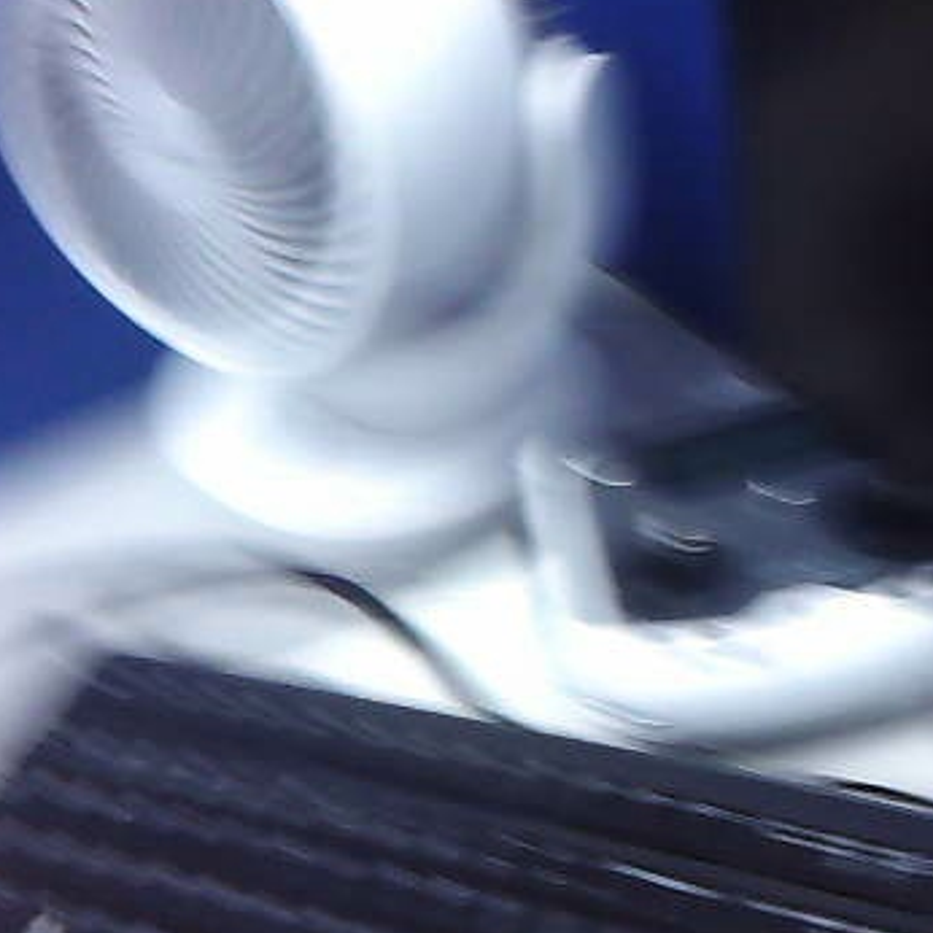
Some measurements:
Operator: If a tag for the gripper must sit beside it facing away from the white fan seen at (x=287, y=111), should it go on the gripper's right or left side?
Robot: right
Operator: Were the photo reflected across its vertical midline, where would the keyboard seen at (x=303, y=883) end up, left or right?
Robot: right
Operator: Stitching this image onto the right end of a panorama, would the keyboard seen at (x=303, y=883) sit nearer the stitch line than the far edge?
Robot: yes
